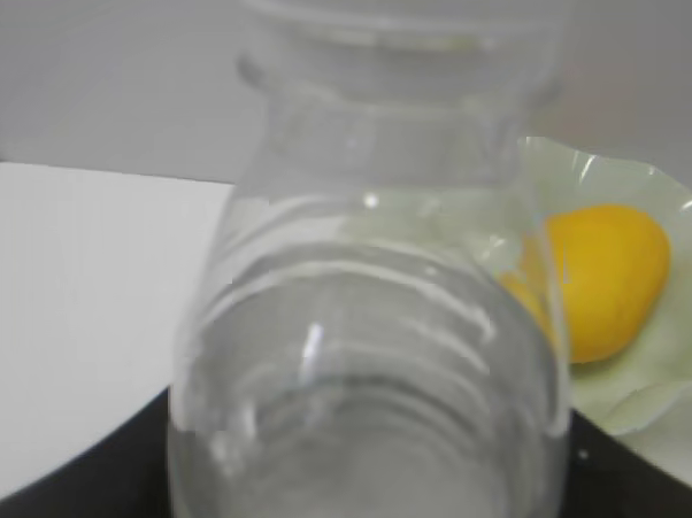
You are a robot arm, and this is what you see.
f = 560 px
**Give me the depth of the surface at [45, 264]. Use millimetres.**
333

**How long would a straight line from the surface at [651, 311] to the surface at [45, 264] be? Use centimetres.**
34

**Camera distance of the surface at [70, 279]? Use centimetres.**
32

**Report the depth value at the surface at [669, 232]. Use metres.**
0.32

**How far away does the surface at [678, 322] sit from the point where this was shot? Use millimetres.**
290

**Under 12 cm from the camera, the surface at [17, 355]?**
No.

